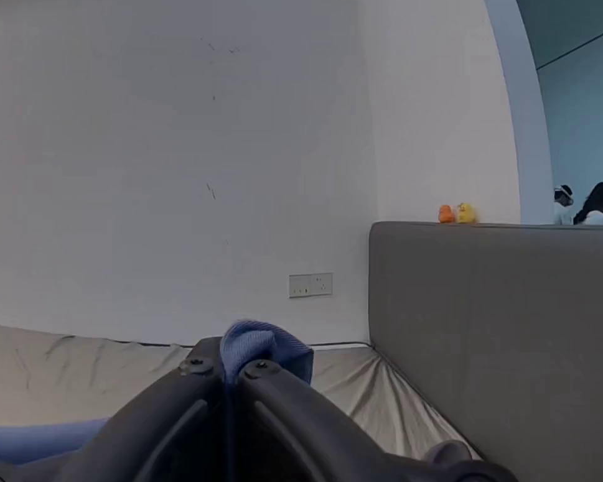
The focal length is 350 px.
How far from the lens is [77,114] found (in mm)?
1244

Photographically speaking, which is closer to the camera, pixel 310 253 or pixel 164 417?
pixel 164 417

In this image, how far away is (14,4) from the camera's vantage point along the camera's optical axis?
1121mm

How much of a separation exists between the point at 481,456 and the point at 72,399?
105.9 cm

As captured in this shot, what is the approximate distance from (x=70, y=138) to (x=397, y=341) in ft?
5.008

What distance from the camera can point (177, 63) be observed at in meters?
1.299

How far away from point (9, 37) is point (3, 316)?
144.1 cm

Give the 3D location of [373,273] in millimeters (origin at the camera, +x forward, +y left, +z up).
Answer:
(1373, -283, -131)

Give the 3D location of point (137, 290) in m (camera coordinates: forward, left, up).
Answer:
(1.339, 0.662, -0.217)

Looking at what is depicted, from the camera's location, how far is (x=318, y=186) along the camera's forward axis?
1.418 m

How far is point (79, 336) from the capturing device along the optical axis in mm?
1311

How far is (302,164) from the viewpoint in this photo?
4.602ft

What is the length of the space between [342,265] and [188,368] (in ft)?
4.521

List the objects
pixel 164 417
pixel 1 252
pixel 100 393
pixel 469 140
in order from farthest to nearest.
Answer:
pixel 1 252 > pixel 100 393 > pixel 469 140 > pixel 164 417

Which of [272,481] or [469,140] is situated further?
[469,140]

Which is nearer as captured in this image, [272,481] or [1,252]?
[272,481]

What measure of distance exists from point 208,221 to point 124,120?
564 mm

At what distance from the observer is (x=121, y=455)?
0.054 metres

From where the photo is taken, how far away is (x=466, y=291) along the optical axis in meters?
0.742

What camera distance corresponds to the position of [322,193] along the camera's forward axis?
1.422 meters

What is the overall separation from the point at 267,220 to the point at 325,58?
74.3 cm

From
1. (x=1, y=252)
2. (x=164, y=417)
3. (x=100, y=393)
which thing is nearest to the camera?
(x=164, y=417)

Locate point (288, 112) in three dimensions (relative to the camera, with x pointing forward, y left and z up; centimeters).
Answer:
(138.1, 4.3, 52.4)
